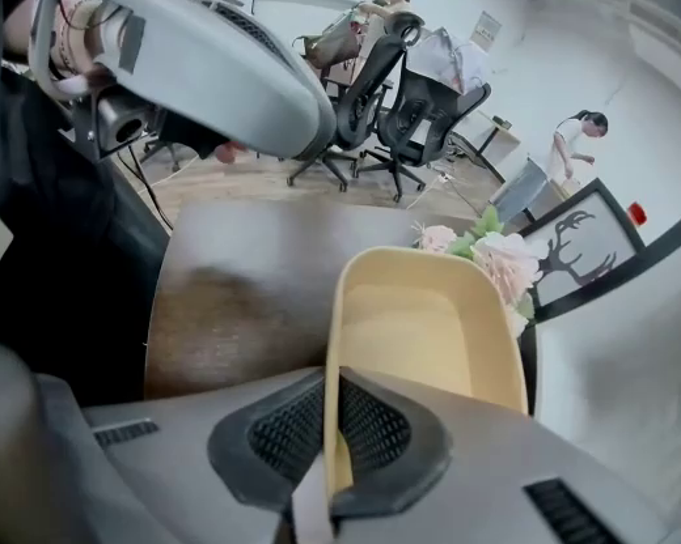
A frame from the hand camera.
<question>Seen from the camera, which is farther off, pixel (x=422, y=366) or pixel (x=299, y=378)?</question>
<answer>Pixel (x=422, y=366).</answer>
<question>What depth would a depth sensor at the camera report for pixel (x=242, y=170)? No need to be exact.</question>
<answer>1.33 m.</answer>
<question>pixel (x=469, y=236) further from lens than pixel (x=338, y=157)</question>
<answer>No.</answer>
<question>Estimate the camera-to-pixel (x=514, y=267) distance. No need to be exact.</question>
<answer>0.15 m.</answer>
